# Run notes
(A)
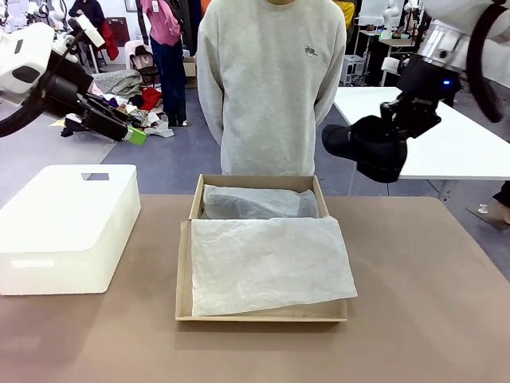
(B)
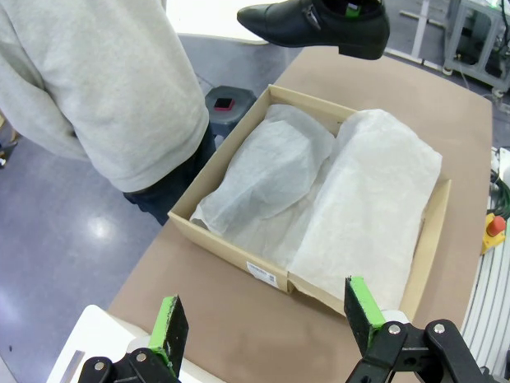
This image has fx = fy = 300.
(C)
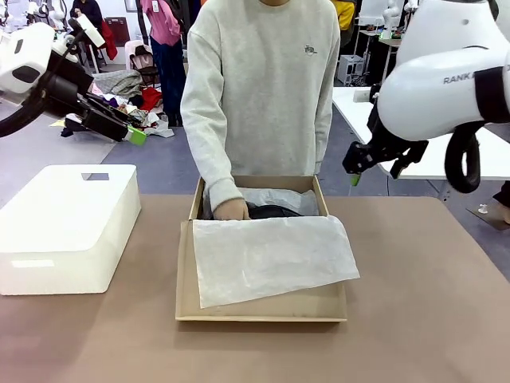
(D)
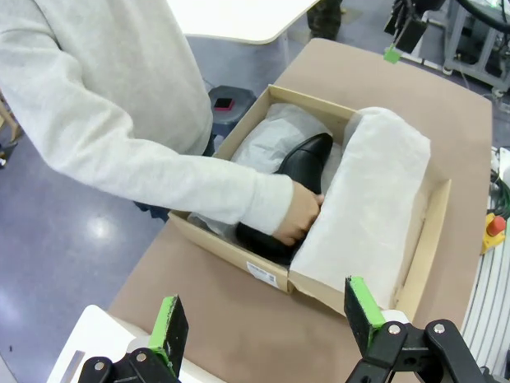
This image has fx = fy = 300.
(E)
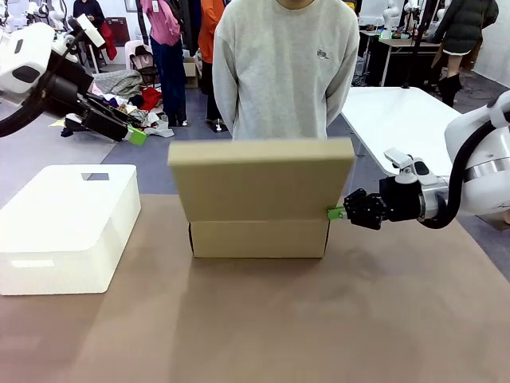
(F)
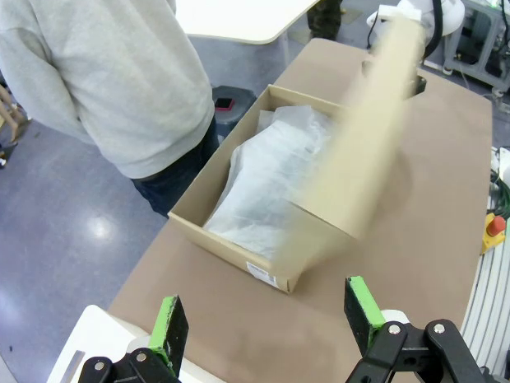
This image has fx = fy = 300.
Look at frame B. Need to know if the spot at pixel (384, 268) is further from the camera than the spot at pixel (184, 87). No.
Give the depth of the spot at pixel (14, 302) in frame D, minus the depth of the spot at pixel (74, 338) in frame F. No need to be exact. 115 cm.
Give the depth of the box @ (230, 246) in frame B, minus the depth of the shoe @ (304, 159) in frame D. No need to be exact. -10 cm.
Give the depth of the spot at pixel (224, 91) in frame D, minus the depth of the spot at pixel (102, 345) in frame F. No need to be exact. 112 cm.
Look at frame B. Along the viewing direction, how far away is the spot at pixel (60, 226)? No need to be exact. Around 176 cm.
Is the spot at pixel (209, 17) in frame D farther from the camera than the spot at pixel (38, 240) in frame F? No.
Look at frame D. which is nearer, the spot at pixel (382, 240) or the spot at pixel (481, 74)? The spot at pixel (382, 240).
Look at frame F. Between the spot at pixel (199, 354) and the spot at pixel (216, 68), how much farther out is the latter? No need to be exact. Around 180 cm.
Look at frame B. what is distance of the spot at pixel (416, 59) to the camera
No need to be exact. Around 203 cm.
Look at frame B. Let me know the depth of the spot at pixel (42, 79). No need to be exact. Around 42 cm.
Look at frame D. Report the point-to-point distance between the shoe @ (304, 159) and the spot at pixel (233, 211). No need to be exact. Around 17 cm.
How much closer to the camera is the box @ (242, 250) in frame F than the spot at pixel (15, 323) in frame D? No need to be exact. 101 cm.
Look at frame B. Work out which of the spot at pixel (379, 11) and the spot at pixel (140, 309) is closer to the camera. The spot at pixel (379, 11).
